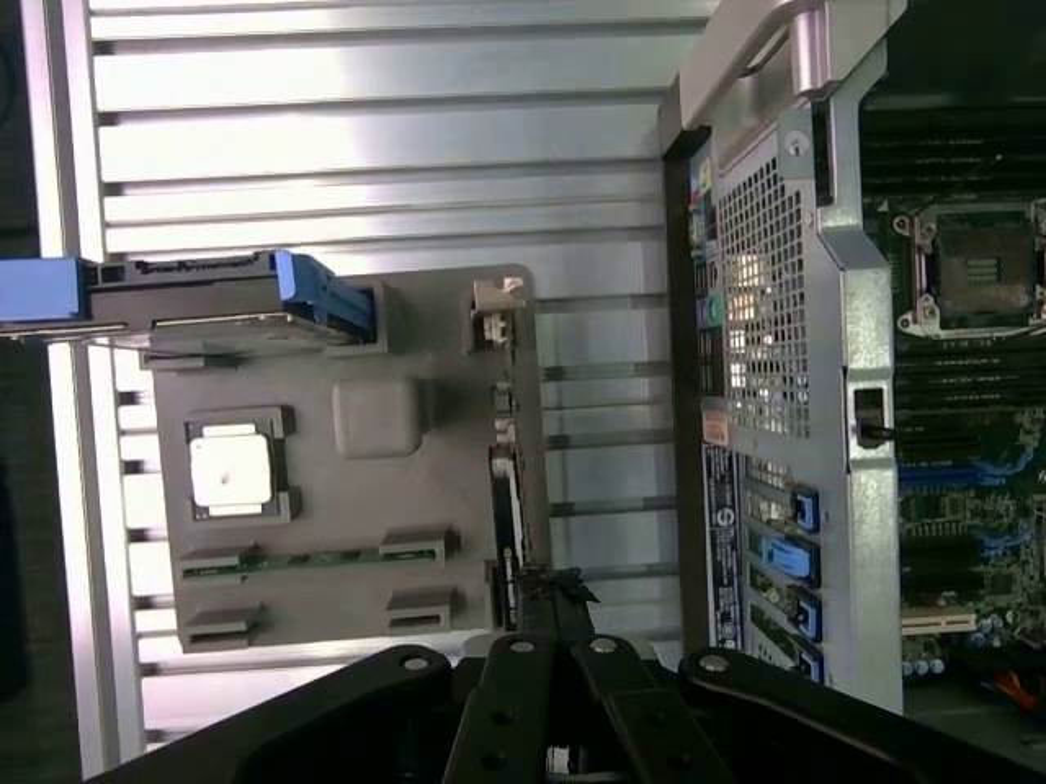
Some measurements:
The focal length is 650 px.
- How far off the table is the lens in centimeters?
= 37.6
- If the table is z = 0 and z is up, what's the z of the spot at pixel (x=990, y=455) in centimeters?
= 2.0
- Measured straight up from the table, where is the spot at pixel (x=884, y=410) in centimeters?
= 16.9
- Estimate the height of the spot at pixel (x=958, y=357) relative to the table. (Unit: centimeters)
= 2.1
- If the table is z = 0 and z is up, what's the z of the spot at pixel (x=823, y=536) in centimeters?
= 15.1
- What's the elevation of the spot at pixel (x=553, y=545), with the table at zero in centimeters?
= 0.0
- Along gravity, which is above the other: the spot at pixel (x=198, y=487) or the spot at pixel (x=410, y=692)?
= spot at pixel (x=410, y=692)
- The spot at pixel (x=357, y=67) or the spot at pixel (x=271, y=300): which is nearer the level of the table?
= spot at pixel (x=357, y=67)
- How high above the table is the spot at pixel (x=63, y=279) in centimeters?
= 16.2
